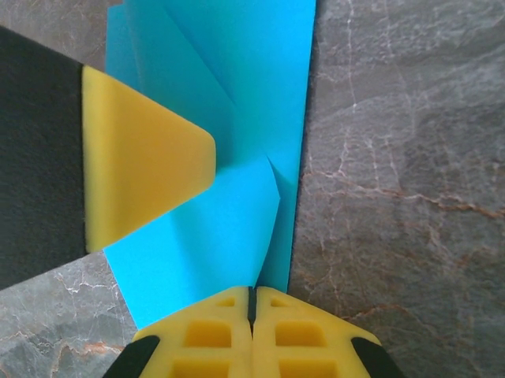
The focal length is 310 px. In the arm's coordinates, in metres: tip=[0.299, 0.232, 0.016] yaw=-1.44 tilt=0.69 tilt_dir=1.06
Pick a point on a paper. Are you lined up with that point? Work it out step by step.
Paper: at (223, 62)
Going straight down, the gripper lands at: (260, 299)
Offset right in the image: about -0.012 m
Offset up in the image: about 0.073 m
Image right, in the arm's axes = (cos(yaw), sin(yaw)) = (cos(-1.44), sin(-1.44)) = (0.130, -0.991)
Image up, in the arm's axes = (-sin(yaw), cos(yaw)) = (0.991, 0.130)
Move = offset right * image right + offset up * image up = -0.012 * (0.130, -0.991) + 0.073 * (0.991, 0.130) = (0.071, 0.021) m
New position = tip + move = (0.299, 0.232) + (0.071, 0.021) = (0.370, 0.253) m
Length of the move = sqrt(0.071^2 + 0.021^2) = 0.074 m
Lined up (within 0.02 m)? 0.074 >= 0.02, so no
